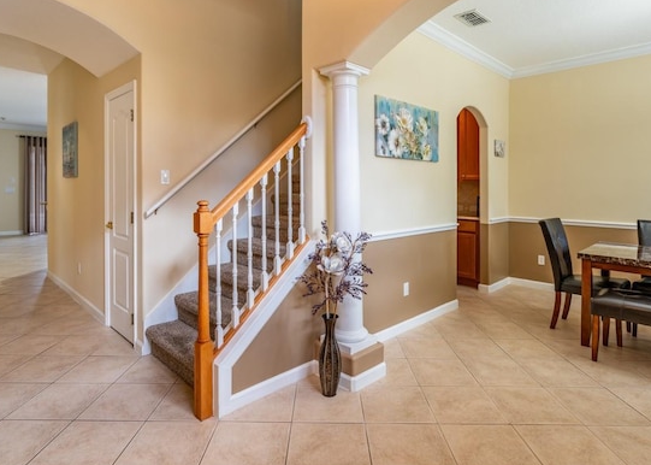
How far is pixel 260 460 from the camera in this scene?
6.08ft

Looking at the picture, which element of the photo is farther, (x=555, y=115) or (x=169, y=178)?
(x=555, y=115)

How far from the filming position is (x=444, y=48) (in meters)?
4.00

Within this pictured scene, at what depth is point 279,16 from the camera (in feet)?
12.5

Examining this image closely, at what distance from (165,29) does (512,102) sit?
14.0 feet

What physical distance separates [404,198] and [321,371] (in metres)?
1.75

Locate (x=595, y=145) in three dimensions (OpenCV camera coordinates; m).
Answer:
(3.14, -1.02, 4.60)

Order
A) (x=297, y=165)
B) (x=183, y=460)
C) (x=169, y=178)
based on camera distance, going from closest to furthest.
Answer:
1. (x=183, y=460)
2. (x=169, y=178)
3. (x=297, y=165)

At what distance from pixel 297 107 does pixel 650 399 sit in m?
3.62

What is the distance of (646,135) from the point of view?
14.0ft

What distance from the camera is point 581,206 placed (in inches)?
187

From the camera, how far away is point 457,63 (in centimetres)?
421

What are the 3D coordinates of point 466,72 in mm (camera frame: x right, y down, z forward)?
(1550, -1753, 4353)

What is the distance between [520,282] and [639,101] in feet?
8.02

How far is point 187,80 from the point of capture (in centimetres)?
318

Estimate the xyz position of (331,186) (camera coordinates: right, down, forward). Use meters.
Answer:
(0.04, -0.32, 2.74)

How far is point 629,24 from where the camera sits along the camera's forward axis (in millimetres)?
3686

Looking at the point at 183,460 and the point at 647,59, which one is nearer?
the point at 183,460

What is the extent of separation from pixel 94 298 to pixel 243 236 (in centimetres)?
168

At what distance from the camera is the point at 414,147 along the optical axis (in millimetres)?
3588

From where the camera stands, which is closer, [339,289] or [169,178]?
[339,289]

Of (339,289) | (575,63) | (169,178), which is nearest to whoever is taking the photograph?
(339,289)

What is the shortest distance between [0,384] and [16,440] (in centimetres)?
78
